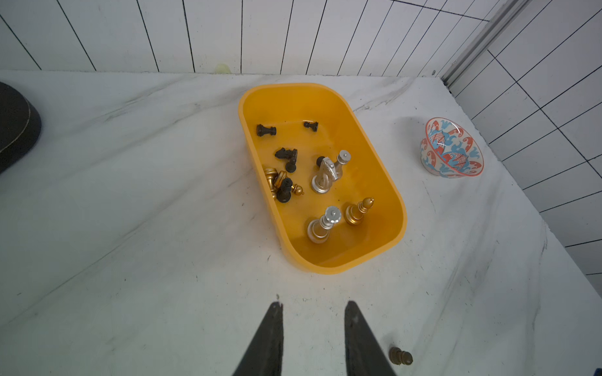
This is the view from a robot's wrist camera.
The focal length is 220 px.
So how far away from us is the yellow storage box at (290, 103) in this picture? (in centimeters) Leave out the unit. 33.5
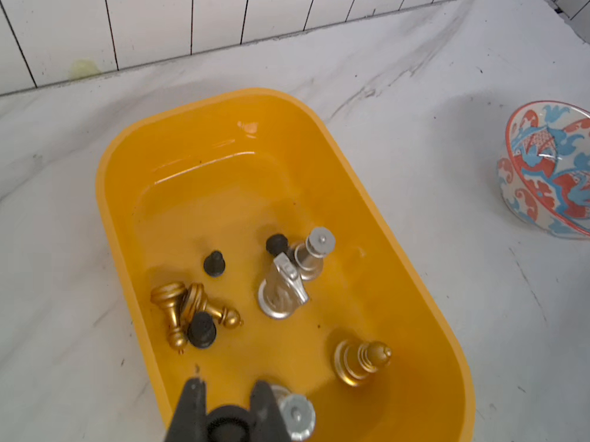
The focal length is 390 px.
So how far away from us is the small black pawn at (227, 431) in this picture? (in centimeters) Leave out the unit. 8.2
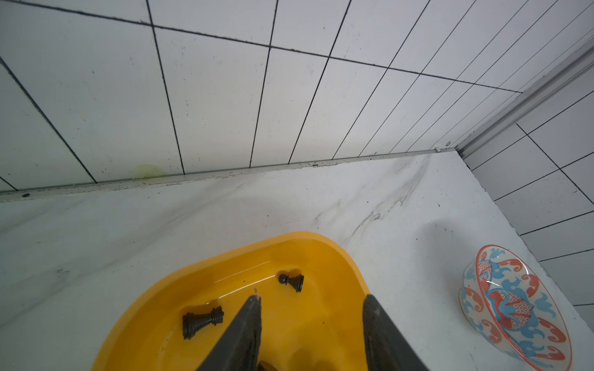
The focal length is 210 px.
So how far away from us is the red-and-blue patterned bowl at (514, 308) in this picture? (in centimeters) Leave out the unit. 26.3
